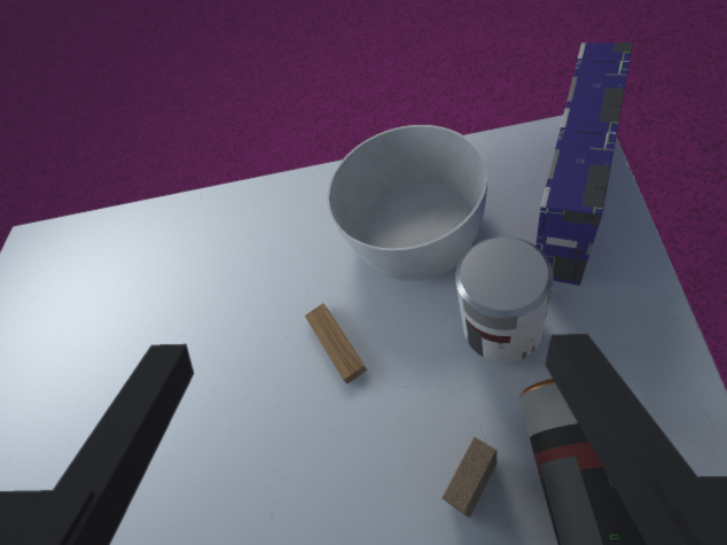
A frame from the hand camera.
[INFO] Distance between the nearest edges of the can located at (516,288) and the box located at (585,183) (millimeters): 28
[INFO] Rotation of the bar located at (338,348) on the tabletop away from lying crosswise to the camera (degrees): 59
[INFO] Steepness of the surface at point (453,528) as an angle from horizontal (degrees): 0
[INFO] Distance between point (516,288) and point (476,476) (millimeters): 141
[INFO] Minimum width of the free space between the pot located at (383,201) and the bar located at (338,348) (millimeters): 65
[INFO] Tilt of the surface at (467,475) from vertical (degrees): 90
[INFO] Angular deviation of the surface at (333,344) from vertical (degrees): 90
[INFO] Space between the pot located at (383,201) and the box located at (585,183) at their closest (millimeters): 54
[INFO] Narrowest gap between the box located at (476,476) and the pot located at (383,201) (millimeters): 169
